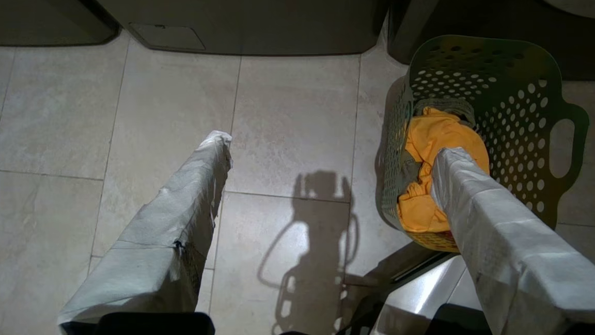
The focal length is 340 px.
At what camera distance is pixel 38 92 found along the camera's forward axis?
38.23 inches

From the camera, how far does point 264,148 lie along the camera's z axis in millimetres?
901

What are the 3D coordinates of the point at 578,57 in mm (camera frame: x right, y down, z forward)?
(644, -252, 764)

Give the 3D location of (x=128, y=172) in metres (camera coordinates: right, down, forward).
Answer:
(-0.462, 0.012, 0.917)

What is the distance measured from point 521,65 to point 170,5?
690 millimetres

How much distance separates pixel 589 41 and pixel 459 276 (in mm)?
575

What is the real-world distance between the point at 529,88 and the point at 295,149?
1.737ft

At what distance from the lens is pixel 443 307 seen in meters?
0.597

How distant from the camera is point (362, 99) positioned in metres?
0.904

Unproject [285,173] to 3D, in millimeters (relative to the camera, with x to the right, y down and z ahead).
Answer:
(-35, 14, 886)

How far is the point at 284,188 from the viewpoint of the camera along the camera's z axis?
0.880 m

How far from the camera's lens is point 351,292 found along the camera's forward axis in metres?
0.828

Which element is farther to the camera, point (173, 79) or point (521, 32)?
point (173, 79)

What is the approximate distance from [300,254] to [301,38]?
0.533 m

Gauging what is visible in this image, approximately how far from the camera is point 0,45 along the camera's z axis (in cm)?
99.1

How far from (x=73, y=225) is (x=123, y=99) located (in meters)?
0.369

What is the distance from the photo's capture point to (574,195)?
2.699ft

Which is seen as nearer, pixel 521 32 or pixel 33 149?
pixel 521 32

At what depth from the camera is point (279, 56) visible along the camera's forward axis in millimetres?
931

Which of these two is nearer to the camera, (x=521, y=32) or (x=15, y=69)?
(x=521, y=32)

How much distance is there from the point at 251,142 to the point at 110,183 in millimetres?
400
